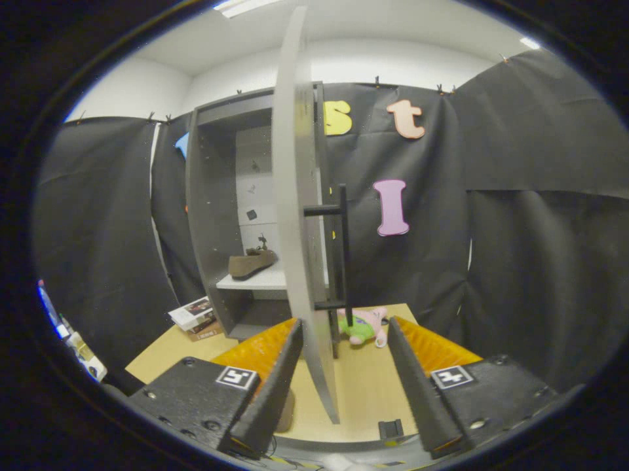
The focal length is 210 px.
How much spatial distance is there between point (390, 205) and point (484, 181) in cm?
51.4

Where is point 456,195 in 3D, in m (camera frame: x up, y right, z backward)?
(0.251, 0.740, -0.913)

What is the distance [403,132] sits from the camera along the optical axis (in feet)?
3.04

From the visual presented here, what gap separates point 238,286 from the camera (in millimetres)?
568

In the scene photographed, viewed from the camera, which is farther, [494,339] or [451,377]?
[494,339]

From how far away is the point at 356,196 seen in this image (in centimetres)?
102.7

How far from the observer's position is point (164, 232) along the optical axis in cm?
102.8

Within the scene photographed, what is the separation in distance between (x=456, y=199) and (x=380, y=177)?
436 millimetres

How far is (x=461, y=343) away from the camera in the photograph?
0.89 metres

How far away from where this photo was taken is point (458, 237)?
3.097 ft

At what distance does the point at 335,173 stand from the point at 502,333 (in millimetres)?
1271

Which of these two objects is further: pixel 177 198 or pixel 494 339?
pixel 177 198

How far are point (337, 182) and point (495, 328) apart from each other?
1.20m

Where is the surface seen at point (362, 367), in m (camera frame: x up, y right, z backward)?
(-0.487, 0.136, -0.535)

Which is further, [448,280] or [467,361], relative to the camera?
[448,280]

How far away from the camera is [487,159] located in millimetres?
666

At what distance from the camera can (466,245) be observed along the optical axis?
0.94 m

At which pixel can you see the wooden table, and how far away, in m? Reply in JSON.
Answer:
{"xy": [367, 393], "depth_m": 0.407}
